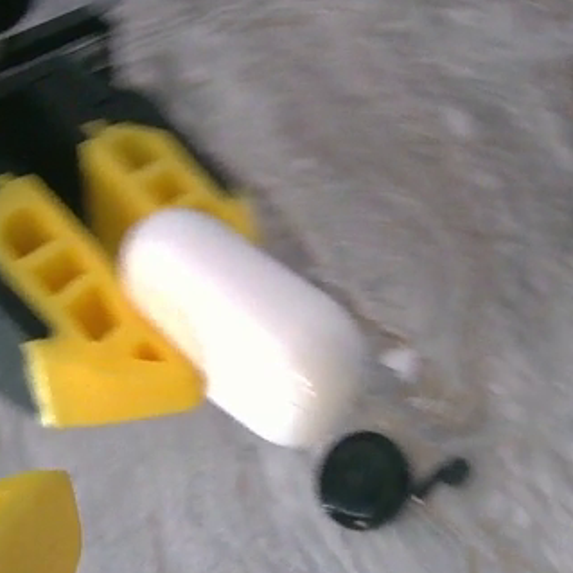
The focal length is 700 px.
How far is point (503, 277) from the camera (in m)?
0.41
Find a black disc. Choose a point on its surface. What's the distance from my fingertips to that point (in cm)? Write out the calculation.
Where the fingertips would meet: pixel (332, 499), depth ≈ 9.4 cm
Black disc: pixel (363, 480), depth ≈ 34.9 cm
Ahead = object depth - fingertip depth = 34.9 - 9.4 = 25.5 cm
Right of the fingertips ≈ 1.8 cm
Down from the fingertips ≈ 8.8 cm
Total distance = √(ahead² + right² + down²) = √(25.5² + 1.8² + 8.8²) = 27.0 cm
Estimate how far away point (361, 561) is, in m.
0.35
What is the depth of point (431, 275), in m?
0.42
